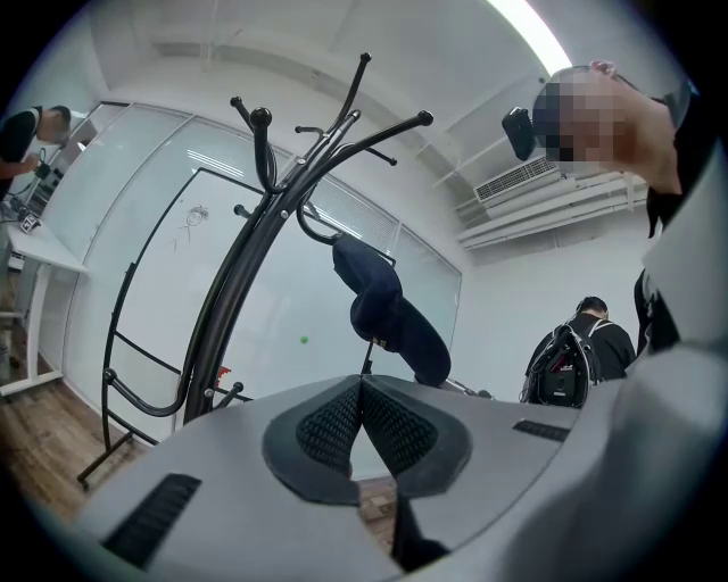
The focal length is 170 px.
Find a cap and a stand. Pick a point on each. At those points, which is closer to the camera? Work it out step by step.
Cap: at (386, 313), depth: about 22.2 cm
Stand: at (264, 215), depth: about 19.4 cm
Comparison: 19.4 < 22.2
Answer: stand
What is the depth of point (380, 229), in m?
1.472
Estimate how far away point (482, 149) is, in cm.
140.5
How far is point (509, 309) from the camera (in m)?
1.574
